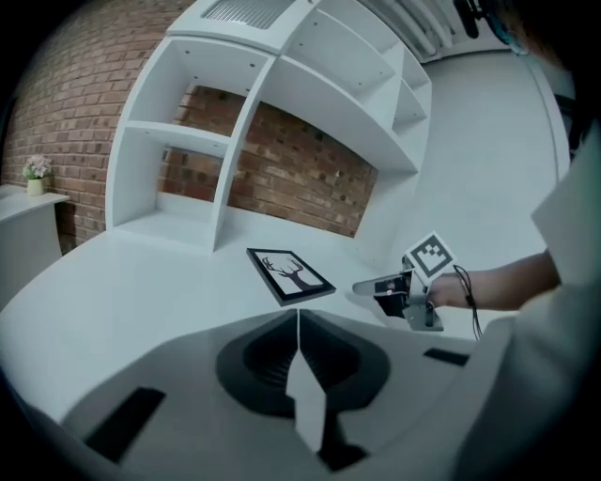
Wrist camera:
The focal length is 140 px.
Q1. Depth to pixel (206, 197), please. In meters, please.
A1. 0.513 m

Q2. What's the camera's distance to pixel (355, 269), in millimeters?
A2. 532 mm

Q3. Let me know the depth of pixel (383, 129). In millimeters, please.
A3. 357 mm

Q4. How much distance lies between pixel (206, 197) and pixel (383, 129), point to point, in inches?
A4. 27.9 in

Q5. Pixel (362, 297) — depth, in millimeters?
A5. 339 mm

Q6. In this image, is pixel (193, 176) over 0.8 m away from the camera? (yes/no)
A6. no

